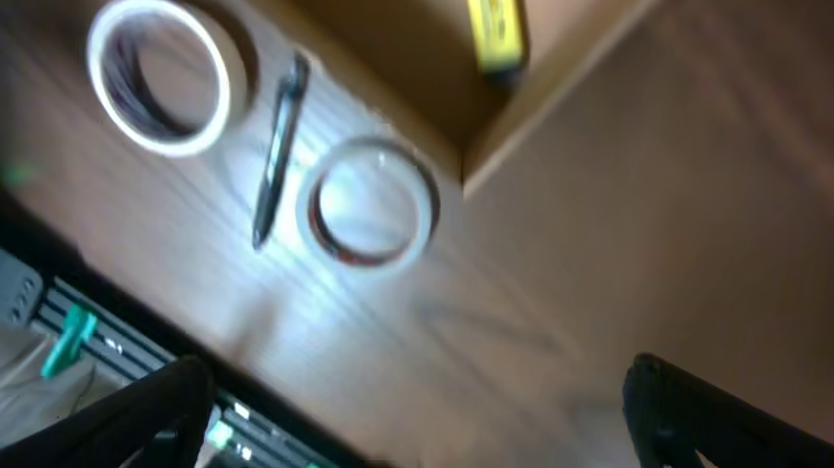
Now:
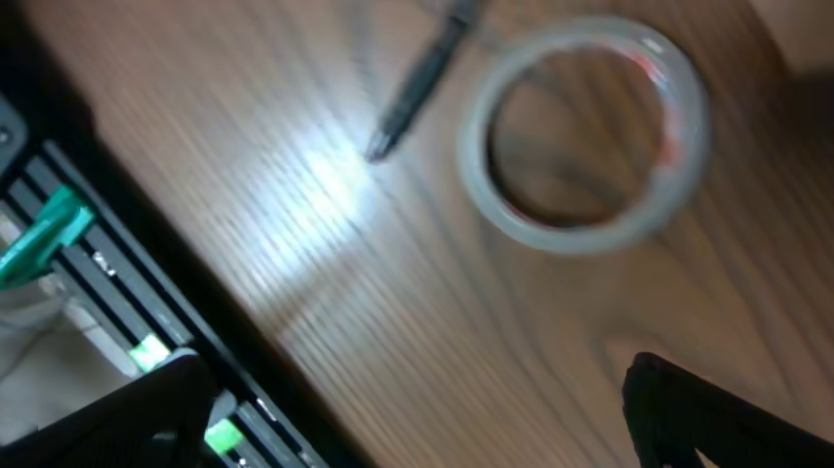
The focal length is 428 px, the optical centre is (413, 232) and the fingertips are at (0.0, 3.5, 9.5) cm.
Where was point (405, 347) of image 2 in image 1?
[317, 352]
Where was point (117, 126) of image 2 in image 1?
[97, 256]
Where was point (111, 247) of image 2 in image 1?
[115, 334]
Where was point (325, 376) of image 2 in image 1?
[276, 380]
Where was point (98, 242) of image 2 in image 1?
[105, 332]
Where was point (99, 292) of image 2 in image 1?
[117, 363]
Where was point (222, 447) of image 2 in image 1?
[223, 440]
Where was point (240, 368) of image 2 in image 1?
[218, 387]
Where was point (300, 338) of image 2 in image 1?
[253, 361]
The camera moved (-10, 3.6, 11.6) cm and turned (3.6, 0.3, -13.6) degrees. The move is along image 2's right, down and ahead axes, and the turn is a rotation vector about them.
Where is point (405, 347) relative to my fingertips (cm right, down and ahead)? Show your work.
In image 1: (317, 352)
Lens distortion: small
With the camera's turn undone = (317, 352) rotated by (-3.6, -0.3, 13.6) degrees = (284, 355)
Shift in x = 284 − 405 = -121 px
Pixels from centre = 284 − 413 = -129 px
Depth = (focal length × move right − pixels from centre × move ahead) ÷ shift = (428 × (-10) − (-129) × 11.6) ÷ (-121) = (-4280 − (-1496.4)) ÷ (-121) = -2783.6 ÷ (-121) = 23.0 cm
Right of the camera = (x − centre x) × depth ÷ focal length = (405 − 413) × 23.0 ÷ 428 = -0.4 cm
Down from the camera = (y − centre y) × depth ÷ focal length = (347 − 232) × 23.0 ÷ 428 = 6.2 cm
Offset = (right, down, depth) − fingertips = (-0.4, 6.2, 23.0) − (0.0, 3.5, 9.5) = (-0.4, 2.7, 13.5) cm
Between the fingers? no
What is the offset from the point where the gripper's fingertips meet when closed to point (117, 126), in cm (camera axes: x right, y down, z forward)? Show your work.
In image 1: (97, 256)
Lens distortion: small
With the camera's turn undone = (97, 256) rotated by (-3.6, -0.3, 13.6) degrees = (94, 207)
Shift in y = 207 − 126 = 81 px
Pixels from centre = 207 − 232 = -25 px
Depth = (focal length × move down − pixels from centre × move ahead) ÷ shift = (428 × 3.6 − (-25) × 11.6) ÷ 81 = (1540.8 − (-290)) ÷ 81 = 1830.8 ÷ 81 = 22.6 cm
Right of the camera ≈ -15.8 cm
Down from the camera ≈ -5.6 cm
Offset = (right, down, depth) − fingertips = (-15.8, -5.6, 22.6) − (0.0, 3.5, 9.5) = (-15.8, -9.1, 13.1) cm
Between the fingers? no
